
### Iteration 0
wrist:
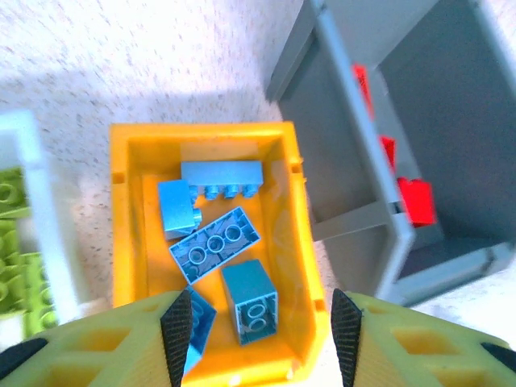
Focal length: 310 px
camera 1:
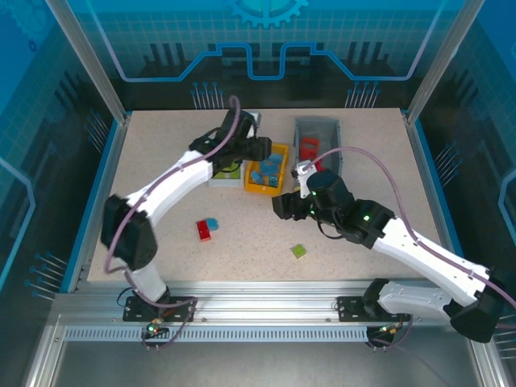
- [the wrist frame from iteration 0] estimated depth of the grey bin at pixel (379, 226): 7.6 inches
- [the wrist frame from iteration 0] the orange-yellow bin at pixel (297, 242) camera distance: 8.0 inches

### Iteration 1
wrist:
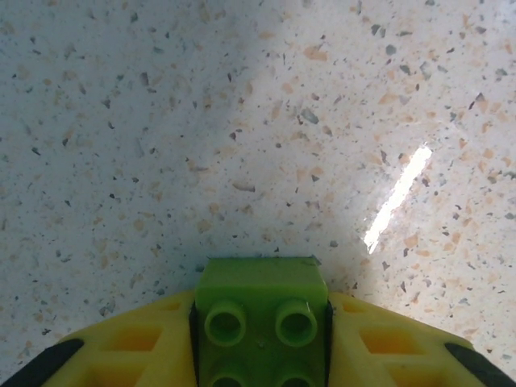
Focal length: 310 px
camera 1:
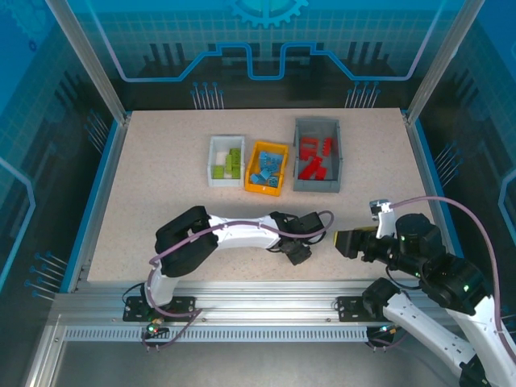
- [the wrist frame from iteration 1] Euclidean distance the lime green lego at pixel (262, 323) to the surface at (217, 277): 0.6 inches
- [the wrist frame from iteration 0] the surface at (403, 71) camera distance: 12.6 inches
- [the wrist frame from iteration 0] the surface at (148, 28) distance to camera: 11.8 inches
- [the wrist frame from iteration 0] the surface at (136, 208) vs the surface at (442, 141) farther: the surface at (442, 141)
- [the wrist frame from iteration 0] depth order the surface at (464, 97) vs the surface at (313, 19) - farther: the surface at (464, 97)
